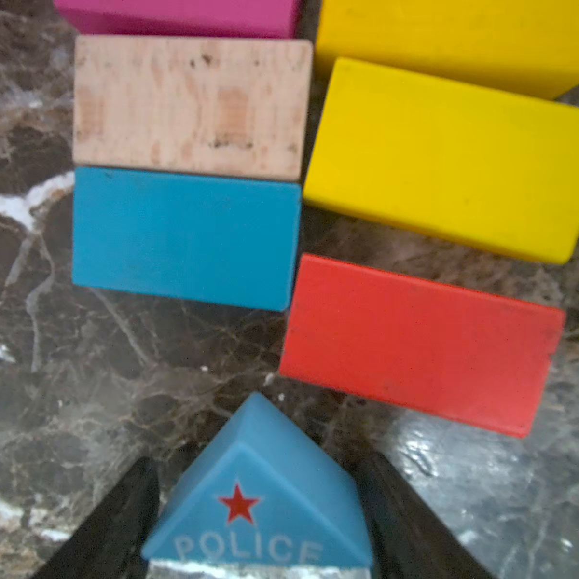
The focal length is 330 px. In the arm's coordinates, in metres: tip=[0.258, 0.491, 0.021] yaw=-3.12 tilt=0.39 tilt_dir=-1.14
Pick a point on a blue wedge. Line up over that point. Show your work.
Blue wedge: at (259, 500)
Spot straight below the gripper: (261, 472)
Offset right in the picture ~ 0.002 m
Offset up in the picture ~ 0.008 m, after correcting for the viewing angle (in raw pixels, the point is below the landing spot)
Picture right, in the arm's axes = (cos(yaw), sin(yaw)) = (cos(-3.12), sin(-3.12)) = (-1.000, -0.022)
Picture up, in the arm's axes = (-sin(yaw), cos(yaw)) = (0.022, -1.000)
Move = offset right * picture right + offset up * picture up = 0.002 * (-1.000, -0.022) + 0.008 * (0.022, -1.000) = (-0.002, -0.008) m
New position = tip + move = (0.258, 0.491) + (-0.002, -0.008) = (0.256, 0.483) m
Length of the move = sqrt((-0.002)**2 + (-0.008)**2) = 0.008 m
Lined up to begin with (within 0.02 m)? 0.008 < 0.02, so yes
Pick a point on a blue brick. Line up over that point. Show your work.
Blue brick: at (187, 235)
Spot straight below the gripper: (261, 472)
Offset right in the picture ~ -0.019 m
Offset up in the picture ~ 0.063 m
Picture right, in the arm's axes = (cos(yaw), sin(yaw)) = (cos(-3.12), sin(-3.12)) = (-1.000, -0.022)
Picture up, in the arm's axes = (-sin(yaw), cos(yaw)) = (0.022, -1.000)
Move = offset right * picture right + offset up * picture up = -0.019 * (-1.000, -0.022) + 0.063 * (0.022, -1.000) = (0.020, -0.063) m
New position = tip + move = (0.258, 0.491) + (0.020, -0.063) = (0.278, 0.428) m
Length of the move = sqrt(0.020**2 + (-0.063)**2) = 0.066 m
Lined up to begin with (within 0.02 m)? 0.066 >= 0.02, so no
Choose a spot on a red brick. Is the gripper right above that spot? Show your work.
Red brick: at (419, 346)
Spot straight below the gripper: (261, 472)
Offset right in the picture ~ 0.038 m
Offset up in the picture ~ 0.039 m
Picture right, in the arm's axes = (cos(yaw), sin(yaw)) = (cos(-3.12), sin(-3.12)) = (-1.000, -0.022)
Picture up, in the arm's axes = (-sin(yaw), cos(yaw)) = (0.022, -1.000)
Move = offset right * picture right + offset up * picture up = 0.038 * (-1.000, -0.022) + 0.039 * (0.022, -1.000) = (-0.037, -0.040) m
New position = tip + move = (0.258, 0.491) + (-0.037, -0.040) = (0.221, 0.451) m
Length of the move = sqrt((-0.037)**2 + (-0.040)**2) = 0.054 m
Lined up (within 0.02 m)? 0.054 >= 0.02, so no
